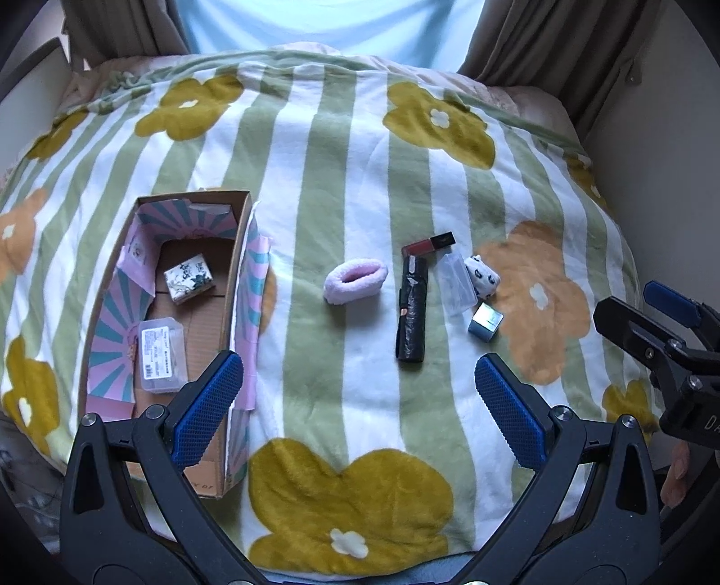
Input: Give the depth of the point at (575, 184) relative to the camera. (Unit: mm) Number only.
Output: 469
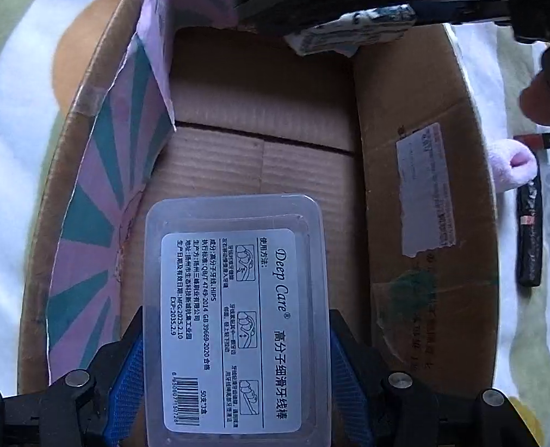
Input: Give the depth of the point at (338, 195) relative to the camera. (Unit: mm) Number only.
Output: 221
